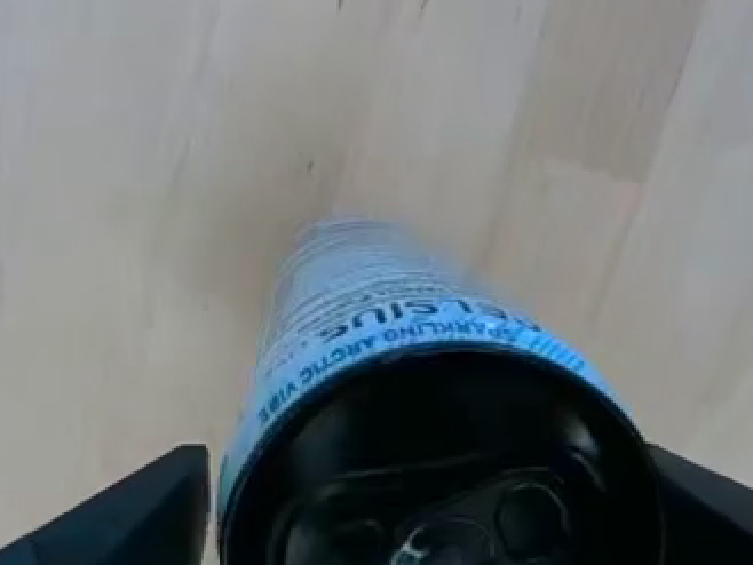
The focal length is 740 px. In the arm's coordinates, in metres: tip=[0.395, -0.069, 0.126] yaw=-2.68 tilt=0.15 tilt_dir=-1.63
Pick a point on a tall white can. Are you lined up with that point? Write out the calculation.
Tall white can: pixel (426, 499)
Going straight down, the gripper lands at: (404, 475)
Gap right in the image ~ -0.001 m
Gap up in the image ~ 0.005 m, after correcting for the viewing angle (in raw pixels, the point is below the landing spot)
Image right, in the arm's axes = (cos(yaw), sin(yaw)) = (cos(-2.68), sin(-2.68)) = (-0.895, -0.445)
Image up, in the arm's axes = (-sin(yaw), cos(yaw)) = (0.445, -0.895)
Move = gap right * image right + gap up * image up = -0.001 * (-0.895, -0.445) + 0.005 * (0.445, -0.895) = (0.003, -0.004) m
Target = tip + move = (0.395, -0.069) + (0.003, -0.004) = (0.398, -0.073) m
Length of the move = sqrt(0.003**2 + (-0.004)**2) = 0.005 m
Lined up (within 0.02 m)? 0.005 < 0.02, so yes
